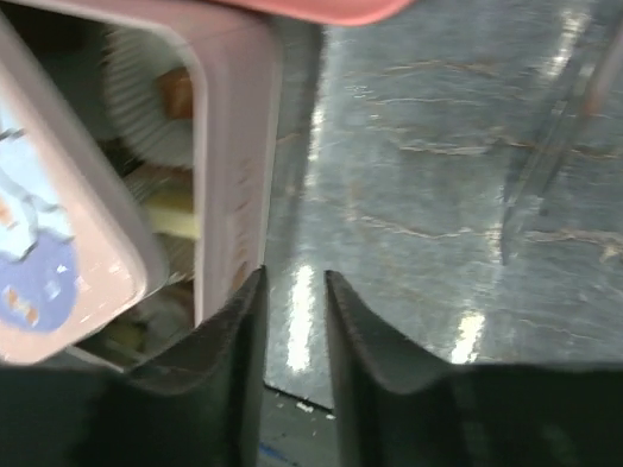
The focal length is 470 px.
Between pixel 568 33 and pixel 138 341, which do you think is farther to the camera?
pixel 138 341

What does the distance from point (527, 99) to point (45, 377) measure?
0.557 ft

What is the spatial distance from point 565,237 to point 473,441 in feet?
0.56

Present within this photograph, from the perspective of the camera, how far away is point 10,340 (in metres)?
0.26

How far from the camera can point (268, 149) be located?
0.20 m

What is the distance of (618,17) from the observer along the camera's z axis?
0.14 metres

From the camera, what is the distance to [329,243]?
225 millimetres

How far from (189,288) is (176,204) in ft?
0.17

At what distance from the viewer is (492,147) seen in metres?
0.17

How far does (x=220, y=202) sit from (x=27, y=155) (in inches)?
2.91

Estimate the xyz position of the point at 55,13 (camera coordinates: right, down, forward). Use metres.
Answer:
(-0.113, -0.097, 0.196)

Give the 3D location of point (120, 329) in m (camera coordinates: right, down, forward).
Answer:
(-0.117, 0.059, 0.285)

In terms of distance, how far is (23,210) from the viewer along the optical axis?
0.19 meters

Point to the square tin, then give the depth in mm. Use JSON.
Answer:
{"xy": [238, 165], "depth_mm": 178}

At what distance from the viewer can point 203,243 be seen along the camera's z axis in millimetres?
176

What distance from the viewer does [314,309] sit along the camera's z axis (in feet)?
0.82

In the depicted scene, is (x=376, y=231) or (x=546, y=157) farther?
(x=376, y=231)

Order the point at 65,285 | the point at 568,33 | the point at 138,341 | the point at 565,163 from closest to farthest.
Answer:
1. the point at 568,33
2. the point at 565,163
3. the point at 65,285
4. the point at 138,341
